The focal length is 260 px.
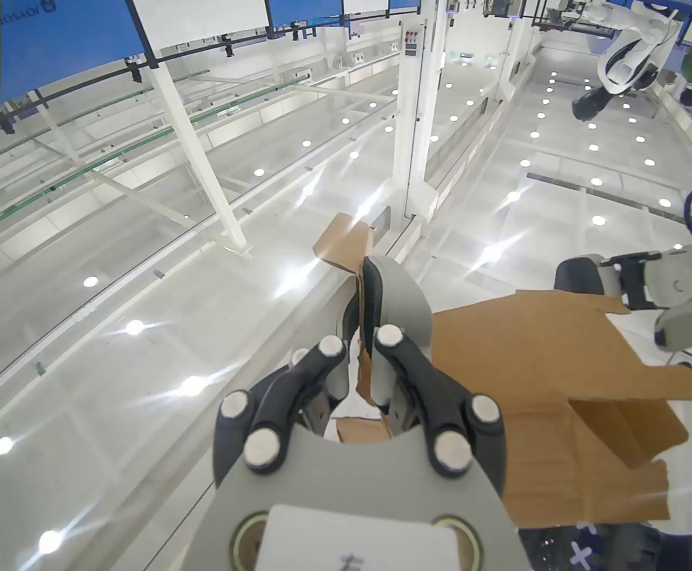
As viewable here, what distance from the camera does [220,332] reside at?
3904mm

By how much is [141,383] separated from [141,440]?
2.423 ft

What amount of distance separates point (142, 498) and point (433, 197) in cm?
577.2

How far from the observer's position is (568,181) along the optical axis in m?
4.526

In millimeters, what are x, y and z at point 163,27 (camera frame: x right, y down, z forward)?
(-1763, -2232, 2090)

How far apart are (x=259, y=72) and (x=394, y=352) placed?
630.6 cm

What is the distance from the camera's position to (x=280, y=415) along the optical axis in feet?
0.213

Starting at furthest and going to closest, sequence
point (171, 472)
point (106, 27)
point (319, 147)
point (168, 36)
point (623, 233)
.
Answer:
1. point (319, 147)
2. point (623, 233)
3. point (171, 472)
4. point (168, 36)
5. point (106, 27)

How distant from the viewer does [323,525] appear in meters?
0.045

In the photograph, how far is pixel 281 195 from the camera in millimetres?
5146

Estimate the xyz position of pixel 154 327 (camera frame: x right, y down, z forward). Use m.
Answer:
(-3.086, 0.840, 3.759)

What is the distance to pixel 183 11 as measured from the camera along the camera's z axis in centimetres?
211.0

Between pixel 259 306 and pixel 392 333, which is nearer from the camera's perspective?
pixel 392 333

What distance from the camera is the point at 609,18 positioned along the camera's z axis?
46.28 inches

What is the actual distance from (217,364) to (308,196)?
3.468m

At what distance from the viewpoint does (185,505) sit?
2.689m

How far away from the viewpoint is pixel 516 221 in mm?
4388

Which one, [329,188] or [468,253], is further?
[329,188]

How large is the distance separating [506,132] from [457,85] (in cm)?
166.4

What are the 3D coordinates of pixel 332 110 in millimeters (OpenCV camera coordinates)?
(-563, -3986, 6199)

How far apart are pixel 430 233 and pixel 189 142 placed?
3.991m

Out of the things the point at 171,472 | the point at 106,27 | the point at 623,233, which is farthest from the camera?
the point at 623,233

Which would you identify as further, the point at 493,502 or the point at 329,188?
the point at 329,188
